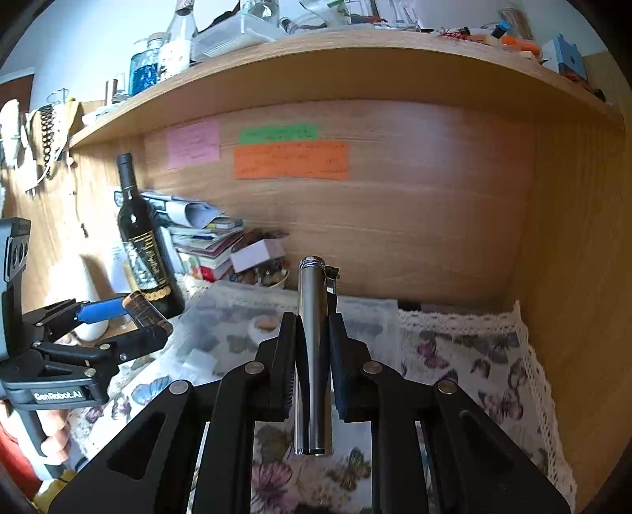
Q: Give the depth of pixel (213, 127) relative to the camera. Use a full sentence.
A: Pixel (213, 127) is at a depth of 0.376 m.
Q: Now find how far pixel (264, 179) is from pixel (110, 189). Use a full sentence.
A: The distance from pixel (110, 189) to pixel (264, 179) is 0.321 m.
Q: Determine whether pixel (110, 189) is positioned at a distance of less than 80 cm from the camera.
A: yes
